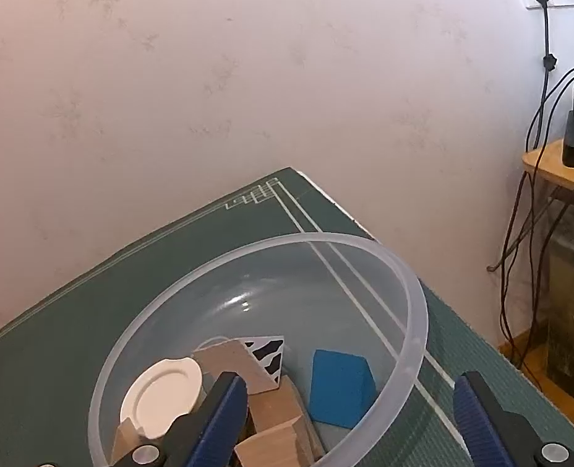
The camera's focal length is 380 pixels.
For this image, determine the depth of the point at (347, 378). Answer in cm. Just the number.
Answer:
17.4
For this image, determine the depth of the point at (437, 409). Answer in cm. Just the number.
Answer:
15.8
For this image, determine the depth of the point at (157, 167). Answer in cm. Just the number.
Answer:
56.0
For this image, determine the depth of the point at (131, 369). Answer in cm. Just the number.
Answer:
24.9
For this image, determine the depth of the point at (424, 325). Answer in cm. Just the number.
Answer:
16.7
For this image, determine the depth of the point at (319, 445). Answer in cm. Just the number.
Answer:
15.8
